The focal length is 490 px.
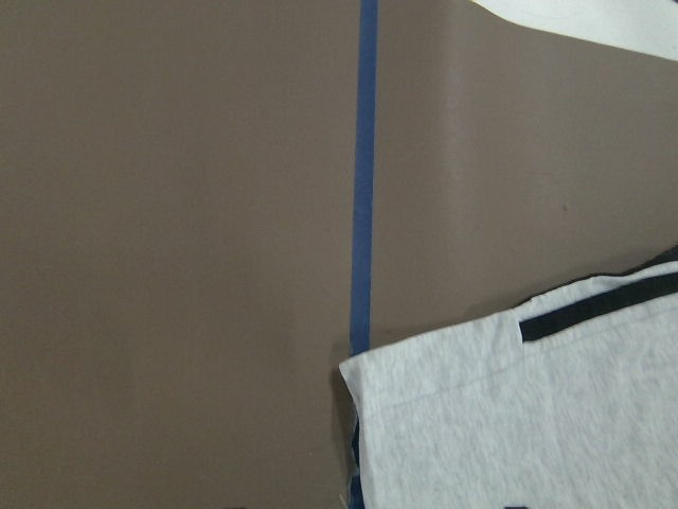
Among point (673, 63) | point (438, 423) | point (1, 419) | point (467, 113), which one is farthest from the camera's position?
point (673, 63)

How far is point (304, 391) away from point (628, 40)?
0.310m

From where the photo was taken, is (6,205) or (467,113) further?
(467,113)

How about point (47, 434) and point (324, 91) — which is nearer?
point (47, 434)

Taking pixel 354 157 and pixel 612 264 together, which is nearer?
pixel 354 157

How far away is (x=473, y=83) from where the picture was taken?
0.288 meters

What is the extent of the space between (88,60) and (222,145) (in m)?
0.075

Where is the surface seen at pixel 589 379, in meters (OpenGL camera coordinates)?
(0.134, -0.065, -0.263)

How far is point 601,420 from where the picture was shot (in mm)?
260

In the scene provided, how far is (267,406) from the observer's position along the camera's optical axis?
22.3cm

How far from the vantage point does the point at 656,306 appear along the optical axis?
0.916ft

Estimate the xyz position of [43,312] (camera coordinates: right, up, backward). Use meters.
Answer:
(-0.126, -0.023, -0.210)

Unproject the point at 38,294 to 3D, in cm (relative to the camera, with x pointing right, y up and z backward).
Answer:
(-12.9, -1.6, -21.1)

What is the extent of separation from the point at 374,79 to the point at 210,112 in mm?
92

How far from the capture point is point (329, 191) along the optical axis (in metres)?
0.253

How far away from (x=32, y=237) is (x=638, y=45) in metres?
0.377

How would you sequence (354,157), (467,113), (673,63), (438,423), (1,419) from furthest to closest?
(673,63) → (467,113) → (354,157) → (438,423) → (1,419)

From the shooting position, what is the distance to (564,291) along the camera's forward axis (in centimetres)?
26.6

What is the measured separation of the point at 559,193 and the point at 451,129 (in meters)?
0.074

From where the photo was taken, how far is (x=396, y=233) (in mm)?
256

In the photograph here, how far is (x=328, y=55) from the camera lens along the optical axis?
269 millimetres

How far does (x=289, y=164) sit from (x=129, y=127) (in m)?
0.078

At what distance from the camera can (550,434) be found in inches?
9.89
